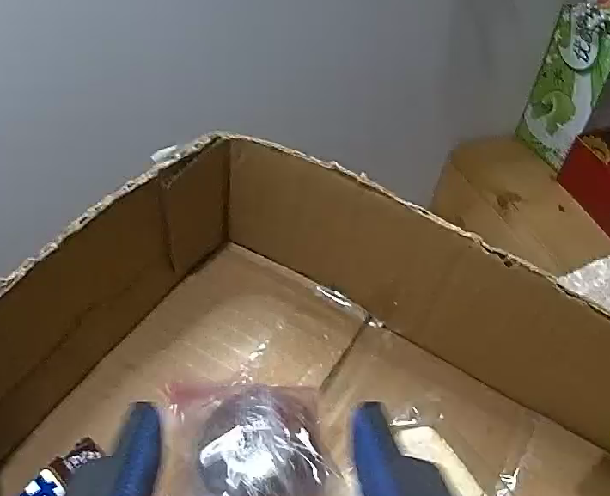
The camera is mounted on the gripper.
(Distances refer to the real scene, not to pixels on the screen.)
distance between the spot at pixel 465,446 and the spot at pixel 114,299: 0.143 m
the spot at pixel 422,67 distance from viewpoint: 0.617 m
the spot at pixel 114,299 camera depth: 0.186 m
